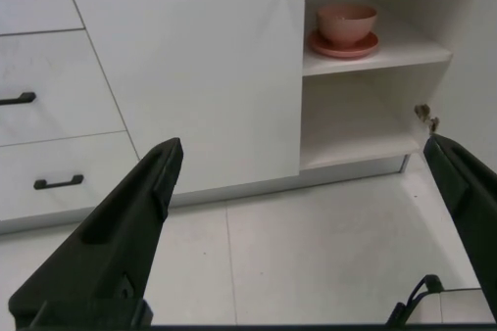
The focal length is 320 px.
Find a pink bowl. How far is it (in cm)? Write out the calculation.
Pixel: (339, 29)
Opposite edges: (318, 25), (372, 25)
Apparent size = 372 - 318 = 54 px
True size ≈ 12.5 cm
Depth = focal length × true size / apparent size = 320 × 12.5 / 54 = 74.1 cm
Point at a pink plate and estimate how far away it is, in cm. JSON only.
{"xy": [320, 44], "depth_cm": 75.4}
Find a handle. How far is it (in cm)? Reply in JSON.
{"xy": [25, 97], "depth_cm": 59.6}
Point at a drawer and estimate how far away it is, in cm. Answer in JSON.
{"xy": [43, 64], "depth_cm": 57.6}
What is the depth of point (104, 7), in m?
0.534
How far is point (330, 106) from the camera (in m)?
1.056
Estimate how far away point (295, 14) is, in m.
0.589
